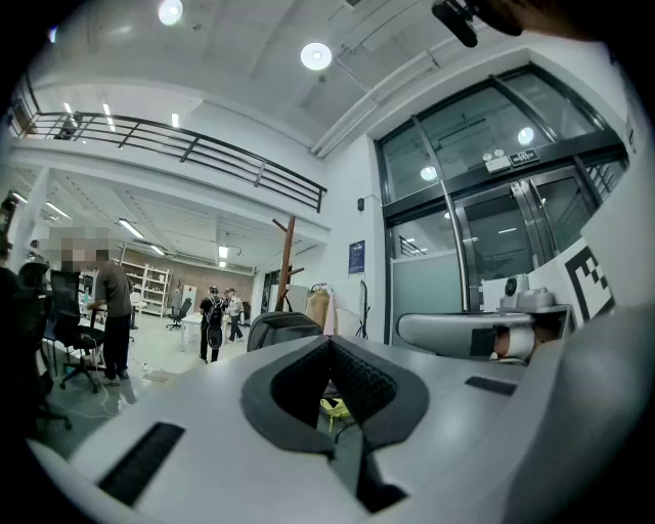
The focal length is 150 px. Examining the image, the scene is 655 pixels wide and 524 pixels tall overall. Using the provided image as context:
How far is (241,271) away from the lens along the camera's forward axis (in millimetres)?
5678

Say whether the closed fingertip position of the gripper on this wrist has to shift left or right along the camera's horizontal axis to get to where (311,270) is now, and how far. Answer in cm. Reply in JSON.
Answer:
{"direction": "left", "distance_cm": 31.8}

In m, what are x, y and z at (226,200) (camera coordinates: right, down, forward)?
(-1.371, -0.846, 1.800)

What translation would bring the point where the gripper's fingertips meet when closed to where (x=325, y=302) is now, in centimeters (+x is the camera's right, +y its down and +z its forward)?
(-2.8, 45.2, 177.9)

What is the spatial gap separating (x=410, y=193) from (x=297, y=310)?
2615 mm

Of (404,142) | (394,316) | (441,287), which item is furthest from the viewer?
(404,142)

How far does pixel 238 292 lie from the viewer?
18.918 feet

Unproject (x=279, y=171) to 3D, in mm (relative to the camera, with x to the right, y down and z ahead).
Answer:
(-897, -1712, 2595)

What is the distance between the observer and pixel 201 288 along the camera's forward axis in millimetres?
4821

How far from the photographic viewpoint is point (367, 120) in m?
2.34

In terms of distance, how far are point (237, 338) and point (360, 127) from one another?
642.6 cm

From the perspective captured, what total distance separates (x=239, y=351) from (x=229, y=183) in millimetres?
3739

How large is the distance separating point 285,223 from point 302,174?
1.41 m

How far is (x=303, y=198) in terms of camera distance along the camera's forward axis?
2.85 metres

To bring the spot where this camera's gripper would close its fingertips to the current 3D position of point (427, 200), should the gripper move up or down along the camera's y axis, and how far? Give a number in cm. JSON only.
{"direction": "up", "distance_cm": 81.8}

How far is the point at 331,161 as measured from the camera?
10.769 feet

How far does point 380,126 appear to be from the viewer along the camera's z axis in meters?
2.31

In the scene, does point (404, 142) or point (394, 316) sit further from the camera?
point (404, 142)

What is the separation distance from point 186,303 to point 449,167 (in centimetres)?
714.4

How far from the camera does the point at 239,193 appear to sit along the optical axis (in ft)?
6.12

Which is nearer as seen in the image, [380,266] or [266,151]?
[380,266]

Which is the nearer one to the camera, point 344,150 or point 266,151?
point 266,151

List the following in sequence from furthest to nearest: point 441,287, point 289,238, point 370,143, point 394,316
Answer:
point 370,143, point 394,316, point 441,287, point 289,238

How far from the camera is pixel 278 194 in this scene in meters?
2.53

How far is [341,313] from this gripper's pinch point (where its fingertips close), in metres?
1.99

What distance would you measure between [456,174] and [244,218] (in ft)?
9.34

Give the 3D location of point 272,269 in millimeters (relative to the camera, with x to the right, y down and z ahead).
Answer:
(-1919, 266, 5224)
